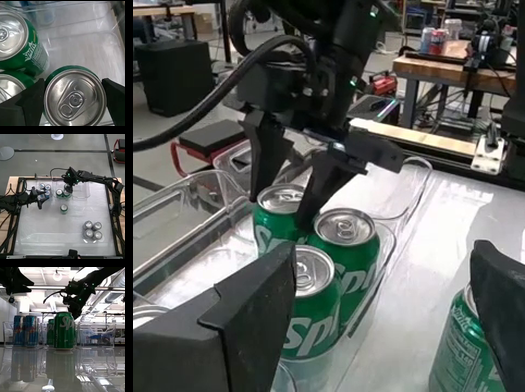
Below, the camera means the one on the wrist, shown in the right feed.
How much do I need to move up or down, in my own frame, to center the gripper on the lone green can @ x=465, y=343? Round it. down by 0.12 m
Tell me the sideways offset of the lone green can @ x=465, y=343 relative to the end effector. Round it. right by 0.07 m
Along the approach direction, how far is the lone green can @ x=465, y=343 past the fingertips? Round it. 0.10 m
